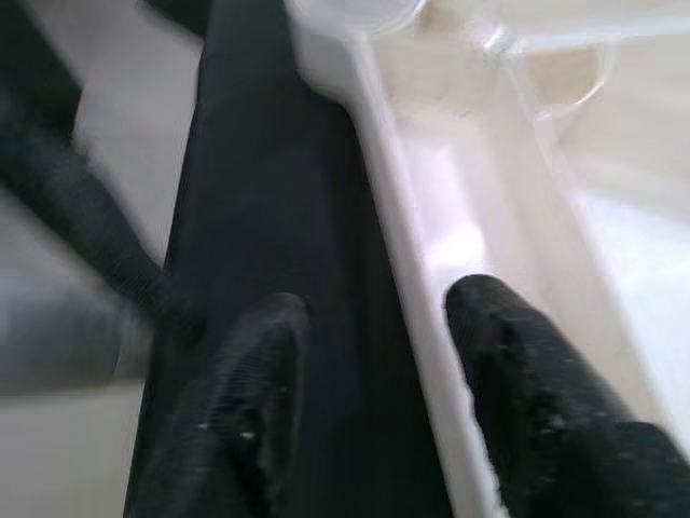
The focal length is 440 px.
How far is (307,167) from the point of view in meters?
0.192

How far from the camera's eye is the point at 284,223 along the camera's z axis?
181 millimetres

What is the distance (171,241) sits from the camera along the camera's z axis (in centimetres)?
17.5

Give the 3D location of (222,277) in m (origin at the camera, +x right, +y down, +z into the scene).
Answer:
(-0.046, 0.009, 0.169)

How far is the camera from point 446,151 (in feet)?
0.637

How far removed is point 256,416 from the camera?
0.207ft

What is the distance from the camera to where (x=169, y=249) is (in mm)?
172

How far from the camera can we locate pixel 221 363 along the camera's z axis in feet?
0.232

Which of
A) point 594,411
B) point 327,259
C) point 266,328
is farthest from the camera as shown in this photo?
point 327,259

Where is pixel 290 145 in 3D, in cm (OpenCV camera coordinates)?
(-2.3, -4.9, 19.7)

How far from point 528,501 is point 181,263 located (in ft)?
0.463

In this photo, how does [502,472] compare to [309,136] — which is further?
[309,136]

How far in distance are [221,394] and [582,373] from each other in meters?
0.053

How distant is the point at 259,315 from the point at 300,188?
10.8cm

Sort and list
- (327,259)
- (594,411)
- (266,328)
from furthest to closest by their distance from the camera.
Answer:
(327,259) → (266,328) → (594,411)

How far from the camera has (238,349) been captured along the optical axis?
7.4 cm

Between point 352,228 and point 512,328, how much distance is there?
0.114m

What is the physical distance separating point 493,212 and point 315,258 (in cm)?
7.7

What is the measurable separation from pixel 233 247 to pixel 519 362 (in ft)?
0.425

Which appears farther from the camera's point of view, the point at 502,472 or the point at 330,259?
the point at 330,259

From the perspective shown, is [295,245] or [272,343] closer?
[272,343]

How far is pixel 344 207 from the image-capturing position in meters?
0.185

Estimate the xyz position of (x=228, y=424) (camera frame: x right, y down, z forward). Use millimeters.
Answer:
(-16, 23, 60)
